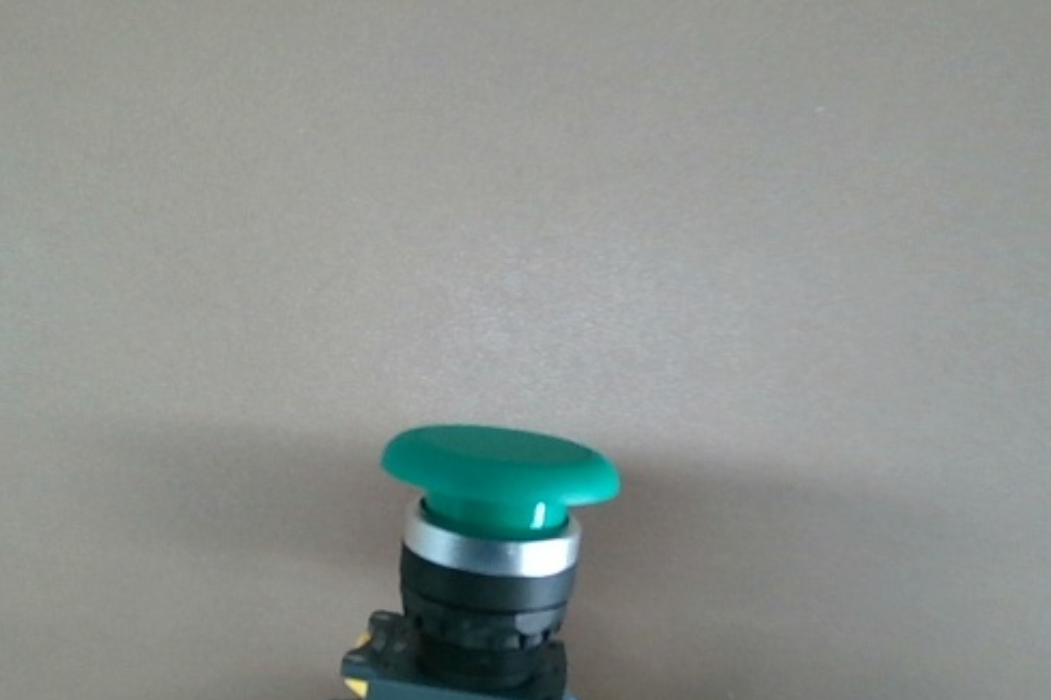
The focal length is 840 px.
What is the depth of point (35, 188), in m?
0.218
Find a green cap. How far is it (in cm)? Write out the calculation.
Pixel: (494, 481)
Edges: (387, 471), (612, 496)
Span in the image = √((612 − 387)² + (496 − 471)²) = 226 px
Physical span ≈ 3.7 cm
Distance = focal length × physical span / span in the image = 840 × 3.7 / 226 = 13.8 cm
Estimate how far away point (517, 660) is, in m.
0.135
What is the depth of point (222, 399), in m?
0.217
